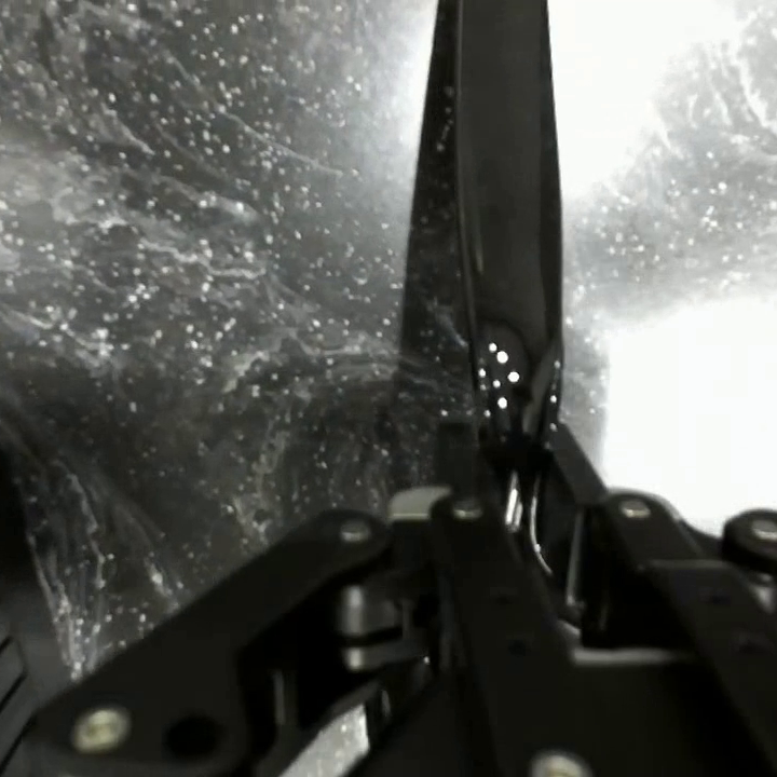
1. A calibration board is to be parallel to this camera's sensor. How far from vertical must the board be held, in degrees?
81
